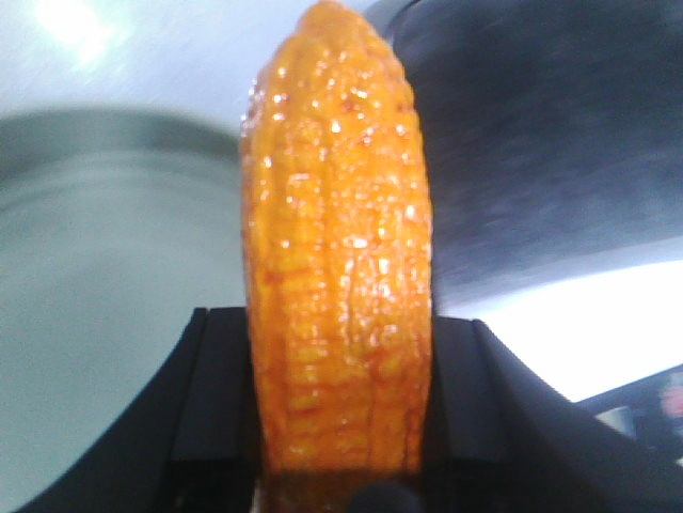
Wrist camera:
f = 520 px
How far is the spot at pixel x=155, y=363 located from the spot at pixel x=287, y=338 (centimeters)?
10.8 cm
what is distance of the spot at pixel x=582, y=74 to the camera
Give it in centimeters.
The camera is 17.9 cm from the spot at pixel x=582, y=74.
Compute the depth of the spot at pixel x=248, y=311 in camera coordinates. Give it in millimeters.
About 91 mm.
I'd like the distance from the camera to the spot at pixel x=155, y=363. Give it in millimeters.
About 175 mm from the camera.
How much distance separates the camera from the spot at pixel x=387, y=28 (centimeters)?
It's 16.7 cm away.
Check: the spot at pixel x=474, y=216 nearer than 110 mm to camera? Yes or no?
No.
